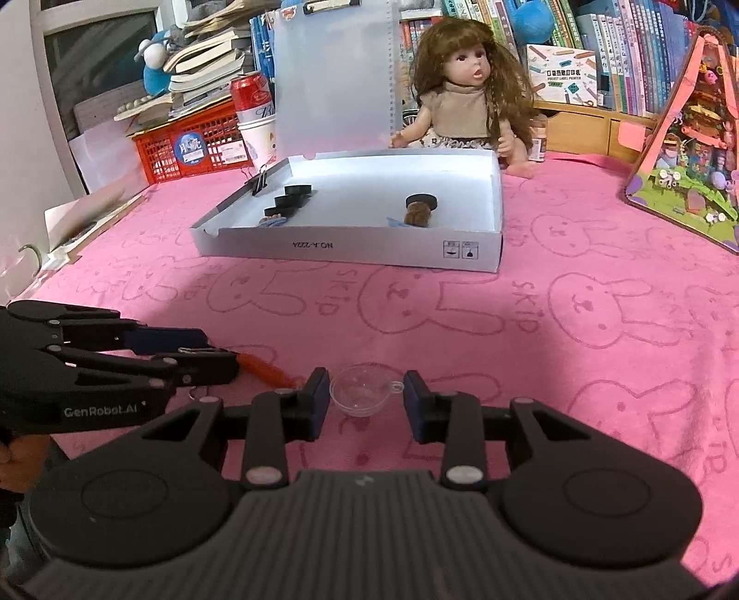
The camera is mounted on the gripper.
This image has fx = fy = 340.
Measured from the camera, point x=265, y=22 sits behind point x=240, y=350 by 22.4 cm.
Comparing how far point x=203, y=71 and point x=129, y=183 are from the camera, the farther is point x=129, y=183.
Of the two, point x=601, y=184 and point x=230, y=99, the one nearest the camera is point x=601, y=184.
The camera's distance to point x=588, y=156 comes out to 42.6 cm.
The distance from point x=203, y=71 to point x=240, y=350 is 59.5 cm.
